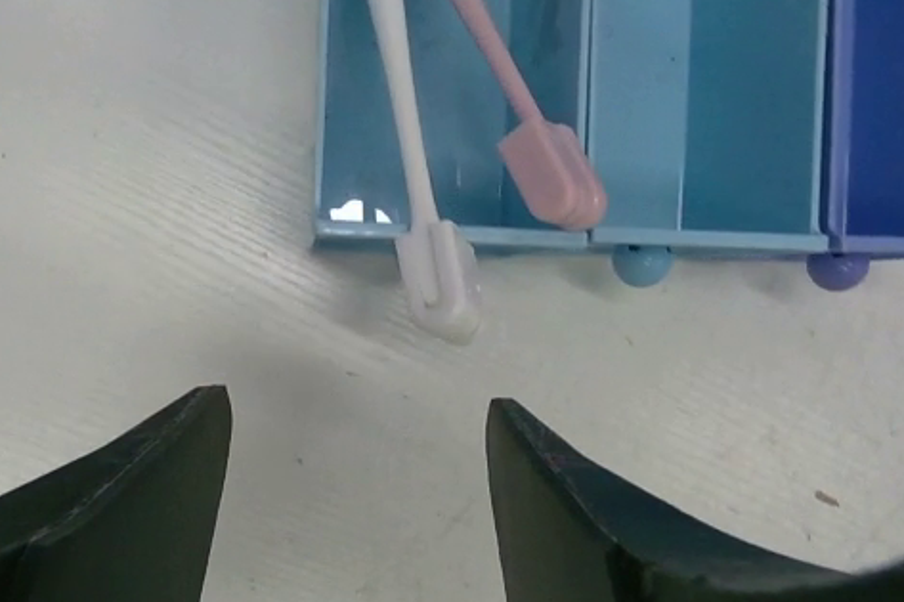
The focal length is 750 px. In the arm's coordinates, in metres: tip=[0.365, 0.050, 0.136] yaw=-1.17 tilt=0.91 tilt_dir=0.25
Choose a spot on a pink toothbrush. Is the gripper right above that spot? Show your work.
Pink toothbrush: pixel (547, 171)
Where the gripper would land: (307, 373)
Offset right in the picture ≈ 0.053 m
Offset up in the picture ≈ 0.056 m
Picture right, in the arm's axes = (cos(yaw), sin(yaw)) = (cos(-1.17), sin(-1.17)) = (0.390, -0.921)
Picture up, in the arm's axes = (-sin(yaw), cos(yaw)) = (0.921, 0.390)
Move = offset right × picture right + offset up × picture up = 0.053 × (0.390, -0.921) + 0.056 × (0.921, 0.390) = (0.072, -0.027) m
New position = tip + move = (0.365, 0.050) + (0.072, -0.027) = (0.437, 0.023) m
Length of the move = √(0.072² + (-0.027)²) = 0.077 m
Lined up (within 0.02 m)? 0.077 ≥ 0.02, so no
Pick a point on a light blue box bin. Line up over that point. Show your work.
Light blue box bin: pixel (643, 48)
Where the gripper would land: (307, 373)
Offset right in the picture ≈ 0.125 m
Offset up in the picture ≈ 0.122 m
Picture right, in the arm's axes = (cos(yaw), sin(yaw)) = (cos(-1.17), sin(-1.17)) = (0.390, -0.921)
Picture up, in the arm's axes = (-sin(yaw), cos(yaw)) = (0.921, 0.390)
Move = offset right × picture right + offset up × picture up = 0.125 × (0.390, -0.921) + 0.122 × (0.921, 0.390) = (0.161, -0.068) m
New position = tip + move = (0.365, 0.050) + (0.161, -0.068) = (0.526, -0.018) m
Length of the move = √(0.161² + (-0.068)²) = 0.175 m
Already lined up (within 0.02 m)? 0.175 ≥ 0.02, so no
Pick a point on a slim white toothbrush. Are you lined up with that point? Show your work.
Slim white toothbrush: pixel (394, 48)
Where the gripper would land: (307, 373)
Offset right in the picture ≈ 0.017 m
Offset up in the picture ≈ 0.093 m
Picture right, in the arm's axes = (cos(yaw), sin(yaw)) = (cos(-1.17), sin(-1.17)) = (0.390, -0.921)
Picture up, in the arm's axes = (-sin(yaw), cos(yaw)) = (0.921, 0.390)
Move = offset right × picture right + offset up × picture up = 0.017 × (0.390, -0.921) + 0.093 × (0.921, 0.390) = (0.092, 0.021) m
New position = tip + move = (0.365, 0.050) + (0.092, 0.021) = (0.457, 0.071) m
Length of the move = √(0.092² + 0.021²) = 0.094 m
Lined up (within 0.02 m)? 0.094 ≥ 0.02, so no
